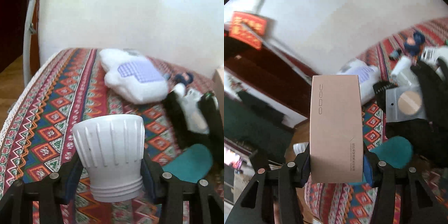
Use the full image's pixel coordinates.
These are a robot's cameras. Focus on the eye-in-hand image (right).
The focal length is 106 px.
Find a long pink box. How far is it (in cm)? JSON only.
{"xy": [336, 127], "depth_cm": 9.9}
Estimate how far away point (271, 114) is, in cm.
173.1
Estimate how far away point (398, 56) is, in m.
0.270
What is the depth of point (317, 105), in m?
0.103
